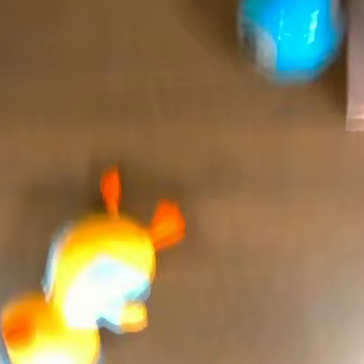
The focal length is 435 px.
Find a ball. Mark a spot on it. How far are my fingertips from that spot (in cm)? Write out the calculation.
Where the fingertips would meet: pixel (181, 337), depth ≈ 9.5 cm
Ball: pixel (294, 16), depth ≈ 21.7 cm
Forward = object depth - fingertip depth = 21.7 - 9.5 = 12.2 cm
Right of the fingertips ≈ 5.5 cm
Down from the fingertips ≈ -11.8 cm
Distance = sqrt(forward^2 + right^2 + down^2) = sqrt(12.2^2 + 5.5^2 + (-11.8)^2) = 17.8 cm
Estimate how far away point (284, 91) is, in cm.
27.1
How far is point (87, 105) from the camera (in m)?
0.265
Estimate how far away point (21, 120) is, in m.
0.262
